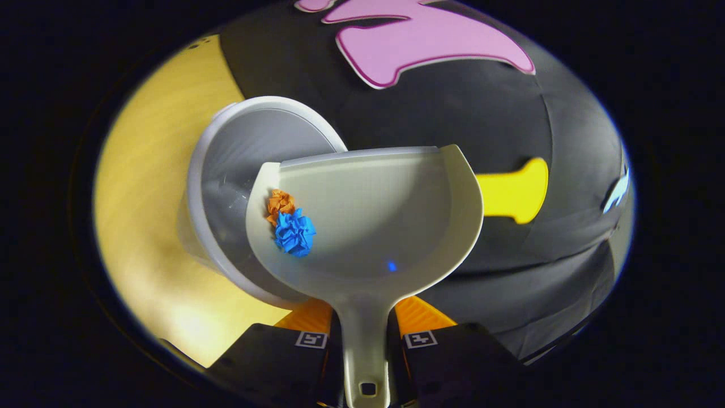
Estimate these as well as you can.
- Point (271, 196) is it farther from camera than point (414, 288)?
- yes
- Checking: how far is point (367, 153) from my camera right now? Round it.
- 7 inches
- Point (414, 288) is how far from point (367, 153)? Round it.
- 6 inches
- Depth to point (281, 157), please. Round it.
- 7 inches
- Give the 3D distance separating point (281, 157) and point (341, 165). Round it.
- 3 inches
- What depth does the camera see point (409, 299) at? Round it.
- 4 inches
